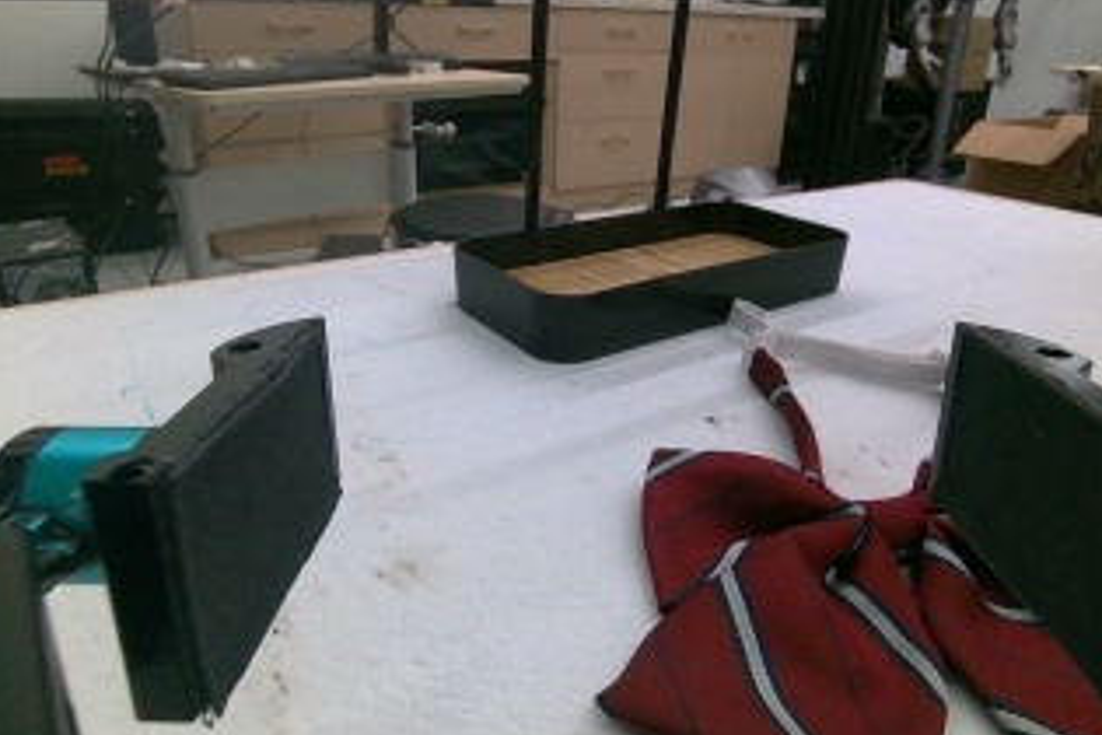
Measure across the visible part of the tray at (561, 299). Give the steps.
Physical size ≈ 20.1 cm
Opposite edges: (464, 309), (844, 251)
Size in the image = √((844 − 464)² + (309 − 251)²) = 384 px
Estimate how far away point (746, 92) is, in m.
3.504
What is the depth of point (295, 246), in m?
2.582
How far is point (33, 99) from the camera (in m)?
2.322
